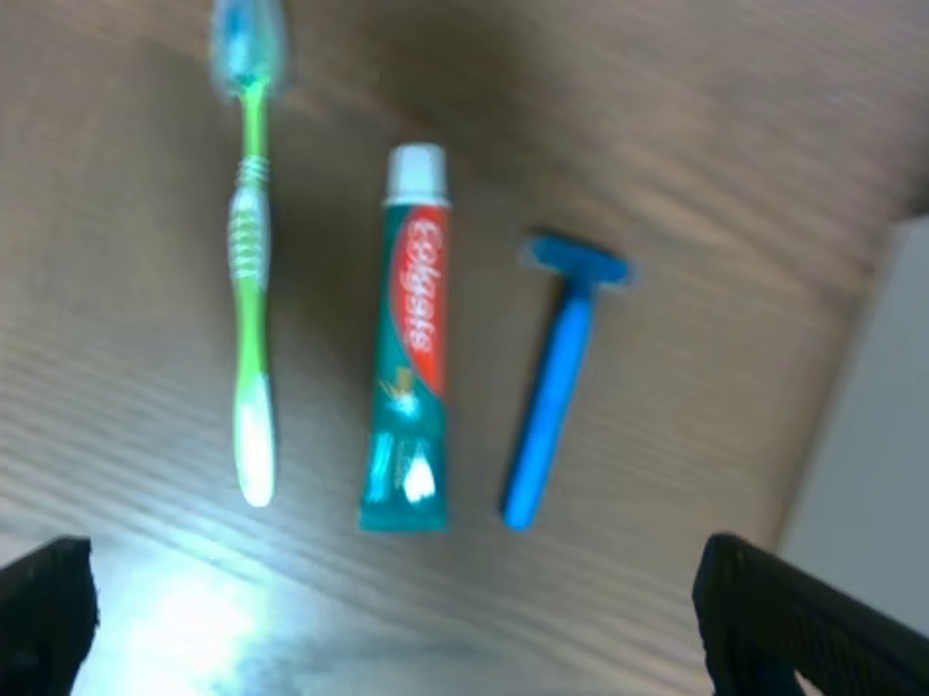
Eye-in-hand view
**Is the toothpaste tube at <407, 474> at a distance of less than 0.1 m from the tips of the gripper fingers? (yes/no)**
no

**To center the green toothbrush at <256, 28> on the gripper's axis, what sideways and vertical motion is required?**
left 0.047 m; up 0.078 m

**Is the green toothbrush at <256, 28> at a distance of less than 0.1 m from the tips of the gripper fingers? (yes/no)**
no

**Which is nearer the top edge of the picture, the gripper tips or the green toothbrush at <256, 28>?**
the green toothbrush at <256, 28>

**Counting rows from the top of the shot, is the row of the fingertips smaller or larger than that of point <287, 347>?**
larger

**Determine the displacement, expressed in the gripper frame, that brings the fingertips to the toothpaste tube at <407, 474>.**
right 0.010 m; down 0.075 m; forward 0.122 m

